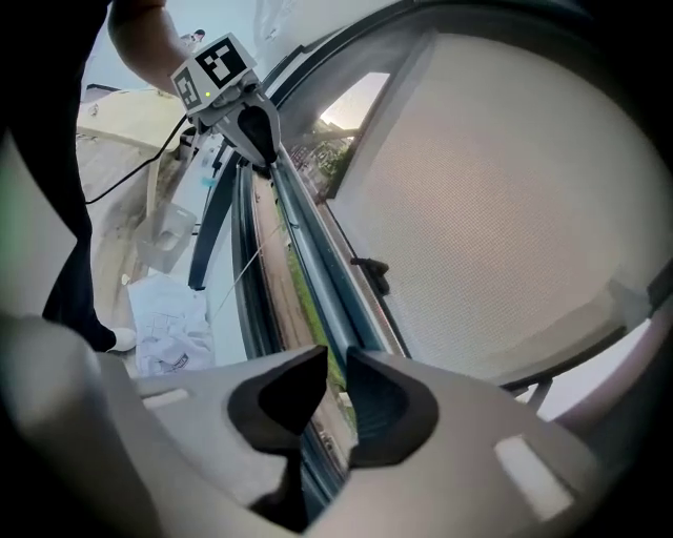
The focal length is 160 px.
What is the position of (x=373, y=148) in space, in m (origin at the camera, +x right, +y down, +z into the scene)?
(0.119, -0.394, 0.442)

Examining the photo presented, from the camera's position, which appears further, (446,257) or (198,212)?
(198,212)

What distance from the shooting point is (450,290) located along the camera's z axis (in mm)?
316

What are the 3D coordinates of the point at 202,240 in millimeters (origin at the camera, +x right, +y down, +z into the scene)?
(-596, -124, 569)

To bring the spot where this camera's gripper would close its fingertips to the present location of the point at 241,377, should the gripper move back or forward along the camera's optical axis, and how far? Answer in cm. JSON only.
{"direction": "back", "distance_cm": 5.3}

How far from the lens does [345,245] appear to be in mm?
559

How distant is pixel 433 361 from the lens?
13.29 inches

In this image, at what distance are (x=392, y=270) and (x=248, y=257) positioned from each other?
371mm

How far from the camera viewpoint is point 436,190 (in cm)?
31.7

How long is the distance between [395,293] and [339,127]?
1.844 feet

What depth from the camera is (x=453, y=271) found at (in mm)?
309

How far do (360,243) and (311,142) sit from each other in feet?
1.236

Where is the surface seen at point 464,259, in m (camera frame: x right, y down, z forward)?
(0.273, -0.020, 0.288)

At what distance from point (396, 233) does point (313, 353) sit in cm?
41.1

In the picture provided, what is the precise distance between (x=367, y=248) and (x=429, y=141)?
357 millimetres

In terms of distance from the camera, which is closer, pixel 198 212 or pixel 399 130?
pixel 399 130

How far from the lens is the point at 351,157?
51.1cm

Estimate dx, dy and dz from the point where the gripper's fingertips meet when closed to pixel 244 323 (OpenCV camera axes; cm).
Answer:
(-11.9, 2.2, 8.4)

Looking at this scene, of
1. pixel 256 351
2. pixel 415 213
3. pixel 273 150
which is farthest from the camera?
pixel 415 213

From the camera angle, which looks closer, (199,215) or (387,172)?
(387,172)

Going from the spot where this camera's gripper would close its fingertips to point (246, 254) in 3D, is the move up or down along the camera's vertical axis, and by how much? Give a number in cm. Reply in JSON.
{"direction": "up", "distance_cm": 7.4}

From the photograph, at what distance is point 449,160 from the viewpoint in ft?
0.903

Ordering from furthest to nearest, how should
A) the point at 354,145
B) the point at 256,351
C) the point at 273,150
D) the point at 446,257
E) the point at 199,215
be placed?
the point at 199,215
the point at 354,145
the point at 446,257
the point at 273,150
the point at 256,351

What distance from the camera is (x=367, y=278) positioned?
48.7cm

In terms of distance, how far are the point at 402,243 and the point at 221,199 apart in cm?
63.3

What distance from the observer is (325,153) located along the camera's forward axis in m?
0.506

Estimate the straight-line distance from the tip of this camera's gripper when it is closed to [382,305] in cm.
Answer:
37.9
